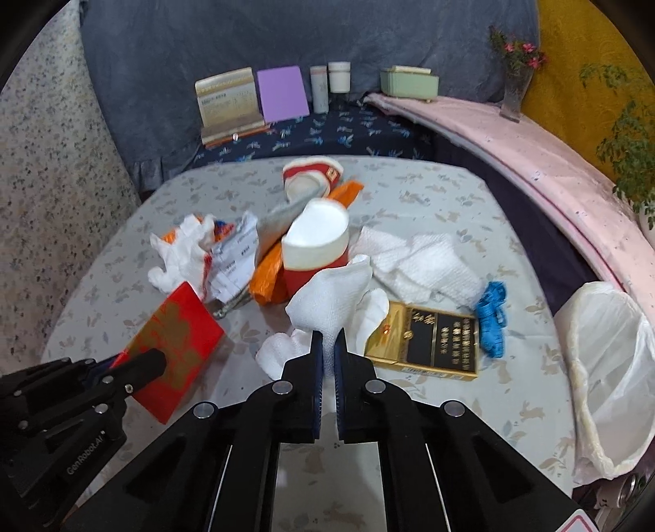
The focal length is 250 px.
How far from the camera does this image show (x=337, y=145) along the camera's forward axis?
596mm

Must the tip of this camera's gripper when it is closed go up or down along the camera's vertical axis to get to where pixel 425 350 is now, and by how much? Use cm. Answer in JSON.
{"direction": "down", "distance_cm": 2.1}

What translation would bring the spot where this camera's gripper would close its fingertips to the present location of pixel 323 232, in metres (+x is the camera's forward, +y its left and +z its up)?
(0.031, 0.005, 0.063)

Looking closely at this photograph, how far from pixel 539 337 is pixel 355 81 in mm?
994

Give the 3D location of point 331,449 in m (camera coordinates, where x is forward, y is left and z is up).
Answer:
(0.145, -0.002, -0.120)

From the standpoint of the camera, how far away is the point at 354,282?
0.129 m

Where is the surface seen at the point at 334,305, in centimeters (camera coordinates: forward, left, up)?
(11.8, -0.2, -1.4)

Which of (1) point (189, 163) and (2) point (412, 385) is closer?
(2) point (412, 385)

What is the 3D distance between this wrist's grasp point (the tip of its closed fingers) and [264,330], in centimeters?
10.1

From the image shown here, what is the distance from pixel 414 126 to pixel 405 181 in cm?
44.4

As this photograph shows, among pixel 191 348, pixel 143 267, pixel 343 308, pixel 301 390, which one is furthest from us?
pixel 143 267

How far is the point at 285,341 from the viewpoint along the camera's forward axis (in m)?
0.151

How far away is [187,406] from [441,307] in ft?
0.778

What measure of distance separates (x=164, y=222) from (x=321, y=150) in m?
0.413

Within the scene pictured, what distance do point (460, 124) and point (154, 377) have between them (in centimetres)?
68.9

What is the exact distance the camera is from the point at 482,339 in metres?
0.172

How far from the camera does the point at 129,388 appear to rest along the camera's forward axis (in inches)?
3.72

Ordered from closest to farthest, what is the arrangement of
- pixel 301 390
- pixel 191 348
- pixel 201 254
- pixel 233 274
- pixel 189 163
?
1. pixel 301 390
2. pixel 191 348
3. pixel 201 254
4. pixel 233 274
5. pixel 189 163

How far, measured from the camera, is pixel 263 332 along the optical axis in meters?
0.210

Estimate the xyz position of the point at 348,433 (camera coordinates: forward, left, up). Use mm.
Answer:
(64, -6, -47)

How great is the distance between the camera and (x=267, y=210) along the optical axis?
0.332m

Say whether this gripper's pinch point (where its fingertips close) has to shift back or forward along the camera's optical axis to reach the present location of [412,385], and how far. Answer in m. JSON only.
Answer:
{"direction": "forward", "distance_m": 0.042}

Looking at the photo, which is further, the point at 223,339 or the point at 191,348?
the point at 223,339

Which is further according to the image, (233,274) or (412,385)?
(233,274)

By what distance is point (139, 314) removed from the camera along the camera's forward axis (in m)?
0.227

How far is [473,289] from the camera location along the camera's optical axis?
210mm

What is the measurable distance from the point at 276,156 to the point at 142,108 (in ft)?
1.880
